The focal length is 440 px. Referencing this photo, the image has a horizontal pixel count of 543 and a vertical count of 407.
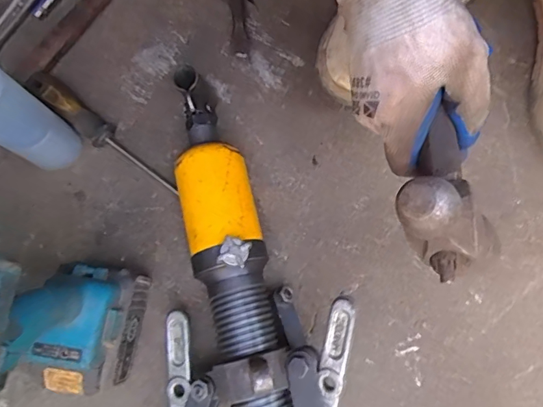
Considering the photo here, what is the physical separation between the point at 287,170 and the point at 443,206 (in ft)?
0.951

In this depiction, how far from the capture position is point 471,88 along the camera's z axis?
0.248 meters

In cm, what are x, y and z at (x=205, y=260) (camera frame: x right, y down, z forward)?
(-5.8, 5.1, 40.4)

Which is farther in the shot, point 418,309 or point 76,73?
point 76,73

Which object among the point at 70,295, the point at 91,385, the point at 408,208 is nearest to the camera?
the point at 408,208

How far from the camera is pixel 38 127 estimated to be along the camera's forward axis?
0.444 m

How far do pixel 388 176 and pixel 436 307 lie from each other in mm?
149

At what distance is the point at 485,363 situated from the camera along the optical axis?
1.433 feet

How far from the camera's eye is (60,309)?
0.350 meters

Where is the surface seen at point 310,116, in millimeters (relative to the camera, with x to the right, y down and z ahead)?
(46, -99, 505)

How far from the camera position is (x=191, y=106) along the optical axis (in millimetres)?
455

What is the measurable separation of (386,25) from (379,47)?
1.2 centimetres

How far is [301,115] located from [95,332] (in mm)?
301

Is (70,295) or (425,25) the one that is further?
(70,295)

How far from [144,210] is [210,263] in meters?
0.136

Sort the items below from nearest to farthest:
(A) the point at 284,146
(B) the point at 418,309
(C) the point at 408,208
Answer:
(C) the point at 408,208, (B) the point at 418,309, (A) the point at 284,146

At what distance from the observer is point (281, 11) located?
537 millimetres

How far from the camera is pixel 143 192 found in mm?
499

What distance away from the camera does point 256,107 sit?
51.2 centimetres

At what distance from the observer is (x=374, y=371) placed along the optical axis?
442 millimetres

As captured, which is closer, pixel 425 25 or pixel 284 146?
pixel 425 25

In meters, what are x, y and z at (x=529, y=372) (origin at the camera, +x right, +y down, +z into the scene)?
(0.265, 0.174, 0.433)

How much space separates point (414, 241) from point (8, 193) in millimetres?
461
